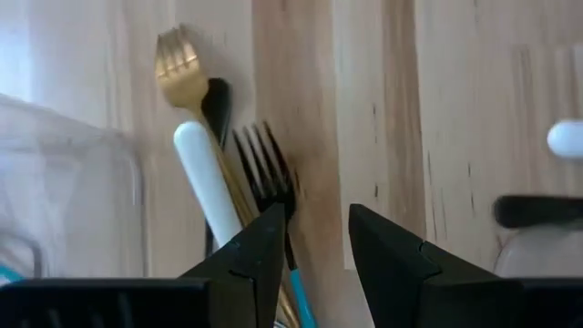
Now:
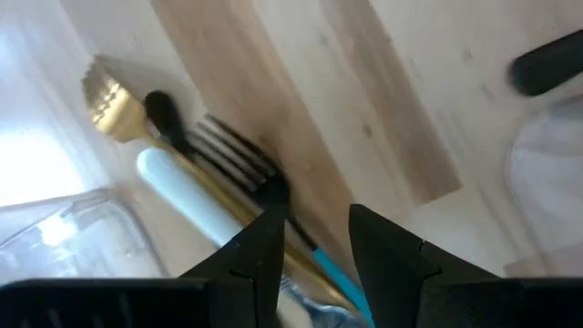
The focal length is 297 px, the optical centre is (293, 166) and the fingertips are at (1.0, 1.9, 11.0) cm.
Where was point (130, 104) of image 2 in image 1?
[197, 78]
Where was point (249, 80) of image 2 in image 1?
[302, 110]
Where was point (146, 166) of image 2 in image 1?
[181, 135]
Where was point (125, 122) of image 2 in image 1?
[185, 91]
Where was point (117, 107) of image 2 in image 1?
[184, 74]
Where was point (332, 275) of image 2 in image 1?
[296, 297]
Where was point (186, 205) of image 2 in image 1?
[198, 182]
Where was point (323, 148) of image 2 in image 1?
[337, 189]
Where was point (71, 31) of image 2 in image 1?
out of view
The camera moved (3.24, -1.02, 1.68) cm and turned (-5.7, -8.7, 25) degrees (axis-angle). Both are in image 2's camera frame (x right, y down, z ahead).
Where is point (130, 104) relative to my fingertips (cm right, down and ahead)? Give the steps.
Match in image 1: (197, 78)
Lens distortion: small
With the camera's turn undone = (197, 78) rotated by (5.7, 8.7, -25) degrees = (208, 90)
Shift in x = 208 - 130 = 78 px
Pixels from centre = 208 - 293 = -85 px
Depth = (focal length × move right - pixels from centre × move ahead) / shift = (297 × 3.24 - (-85) × 1.68) / 78 = (962.28 - (-142.8)) / 78 = 1105.08 / 78 = 14.2 cm
Right of the camera = (x - centre x) × depth / focal length = (130 - 293) × 14.2 / 297 = -7.8 cm
Down from the camera = (y - centre y) × depth / focal length = (104 - 166) × 14.2 / 297 = -3.0 cm
Offset = (right, down, depth) - fingertips = (-7.8, -3.0, 14.2) - (1.0, 1.9, 11.0) = (-8.8, -4.9, 3.2) cm
If I closed now, would that point be between the fingertips? no
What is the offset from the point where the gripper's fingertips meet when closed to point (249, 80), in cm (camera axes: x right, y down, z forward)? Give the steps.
Match in image 1: (302, 110)
Lens distortion: small
With the camera's turn undone = (302, 110) rotated by (5.7, 8.7, -25) degrees = (315, 71)
Shift in x = 315 - 249 = 66 px
Pixels from centre = 315 - 293 = 22 px
Depth = (focal length × move right - pixels from centre × move ahead) / shift = (297 × 3.24 - 22 × 1.68) / 66 = (962.28 - 36.96) / 66 = 925.32 / 66 = 14.0 cm
Right of the camera = (x - centre x) × depth / focal length = (249 - 293) × 14.0 / 297 = -2.1 cm
Down from the camera = (y - centre y) × depth / focal length = (80 - 166) × 14.0 / 297 = -4.1 cm
Offset = (right, down, depth) - fingertips = (-2.1, -4.1, 14.0) - (1.0, 1.9, 11.0) = (-3.1, -6.0, 3.0) cm
If I closed now, would that point be between the fingertips? no
